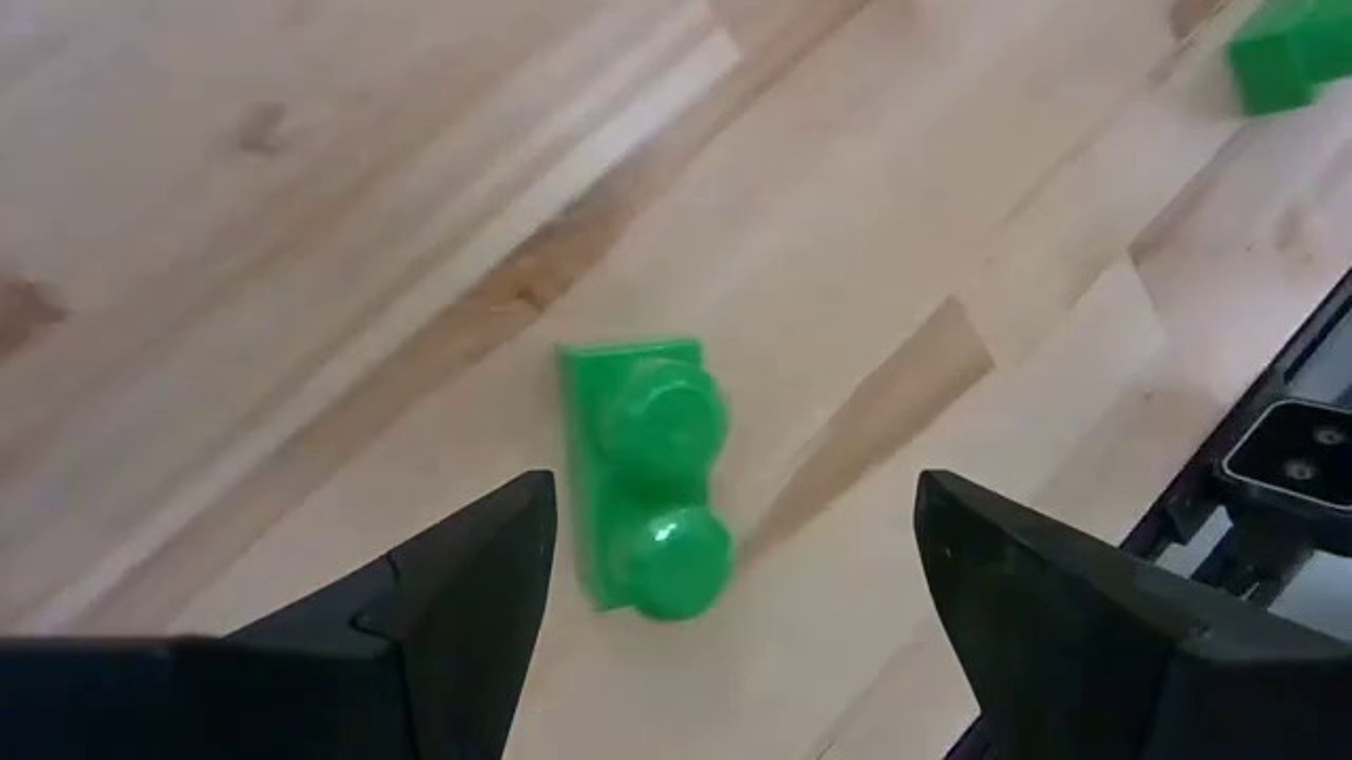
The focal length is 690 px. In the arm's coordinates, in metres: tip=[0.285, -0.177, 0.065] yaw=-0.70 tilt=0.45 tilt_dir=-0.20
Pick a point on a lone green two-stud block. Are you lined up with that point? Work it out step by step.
Lone green two-stud block: pixel (645, 480)
Where the gripper would land: (648, 447)
Gap right in the image ≈ 0.001 m
Gap up in the image ≈ -0.009 m
Image right, in the arm's axes = (cos(yaw), sin(yaw)) = (cos(-0.70), sin(-0.70)) = (0.765, -0.644)
Image up, in the arm's axes = (-sin(yaw), cos(yaw)) = (0.644, 0.765)
Move = gap right · image right + gap up · image up = 0.001 · (0.765, -0.644) + (-0.009) · (0.644, 0.765) = (-0.005, -0.008) m
Target = tip + move = (0.285, -0.177) + (-0.005, -0.008) = (0.280, -0.185) m
Distance to move = √((-0.005)² + (-0.008)²) = 0.009 m
Lined up (within 0.02 m)? 0.009 < 0.02, so yes
